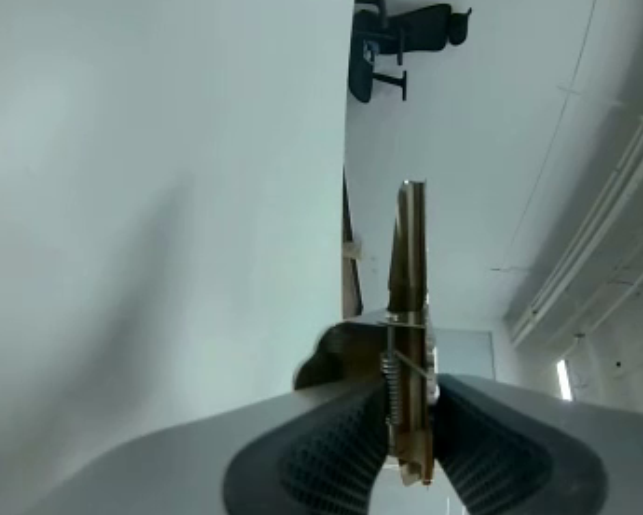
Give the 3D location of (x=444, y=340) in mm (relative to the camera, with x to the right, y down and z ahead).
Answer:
(1892, 1363, 4090)

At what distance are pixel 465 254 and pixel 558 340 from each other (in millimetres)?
2220

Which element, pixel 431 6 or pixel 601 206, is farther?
pixel 601 206

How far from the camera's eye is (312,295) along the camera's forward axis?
17.26 inches

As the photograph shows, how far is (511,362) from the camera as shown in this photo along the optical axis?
3.56m

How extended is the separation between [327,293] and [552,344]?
479.3cm

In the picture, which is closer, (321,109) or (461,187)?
(321,109)

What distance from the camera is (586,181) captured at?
1941 mm

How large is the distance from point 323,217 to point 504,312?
460.9 cm

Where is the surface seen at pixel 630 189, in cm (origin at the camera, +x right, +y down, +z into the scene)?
(247.6, -55.6, 136.3)

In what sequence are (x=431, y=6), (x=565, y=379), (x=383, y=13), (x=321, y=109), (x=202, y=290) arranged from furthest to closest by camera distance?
(x=565, y=379) > (x=431, y=6) > (x=383, y=13) > (x=321, y=109) > (x=202, y=290)

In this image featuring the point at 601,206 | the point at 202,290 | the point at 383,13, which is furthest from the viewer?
the point at 601,206

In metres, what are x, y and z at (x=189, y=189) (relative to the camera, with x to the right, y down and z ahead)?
(-0.092, -0.045, 0.192)

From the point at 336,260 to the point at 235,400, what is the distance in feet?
1.03

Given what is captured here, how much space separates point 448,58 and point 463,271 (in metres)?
2.64

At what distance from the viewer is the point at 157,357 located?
0.18 m

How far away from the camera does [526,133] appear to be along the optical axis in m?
1.88

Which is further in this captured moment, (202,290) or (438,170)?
(438,170)

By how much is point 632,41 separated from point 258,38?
2839 millimetres

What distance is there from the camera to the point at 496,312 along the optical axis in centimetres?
390.8

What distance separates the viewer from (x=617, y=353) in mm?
2143

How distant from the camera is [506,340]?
3.80m

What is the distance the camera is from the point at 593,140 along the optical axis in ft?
5.38
